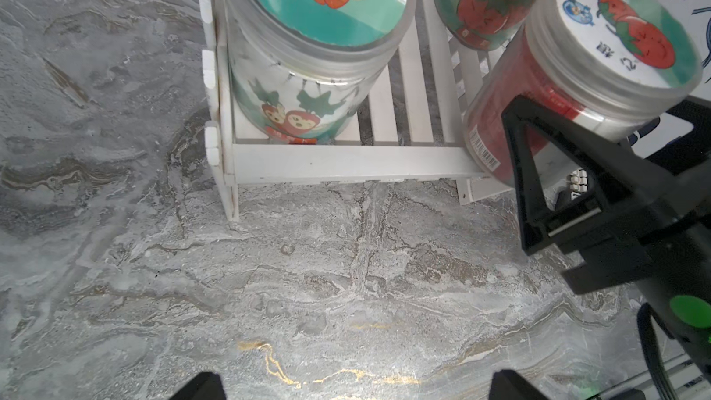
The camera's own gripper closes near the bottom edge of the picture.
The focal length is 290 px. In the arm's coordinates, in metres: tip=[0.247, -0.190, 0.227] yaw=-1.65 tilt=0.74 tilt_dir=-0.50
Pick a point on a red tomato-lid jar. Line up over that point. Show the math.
Red tomato-lid jar: pixel (602, 57)
Going straight down, the gripper lands at: (282, 319)
Error right in the image: about 0.118 m
Error up in the image: about 0.132 m
Image right, in the arm's axes = (cos(yaw), sin(yaw)) = (cos(-1.65), sin(-1.65)) = (-0.079, -0.997)
Image up, in the arm's axes = (-sin(yaw), cos(yaw)) = (0.997, -0.079)
Move = error right * image right + error up * image up = 0.118 * (-0.079, -0.997) + 0.132 * (0.997, -0.079) = (0.122, -0.128) m
Goal = tip + move = (0.247, -0.190) + (0.122, -0.128) = (0.369, -0.318) m
Length of the move = sqrt(0.122^2 + (-0.128)^2) = 0.177 m
Already lined up (within 0.02 m)? 0.177 >= 0.02, so no
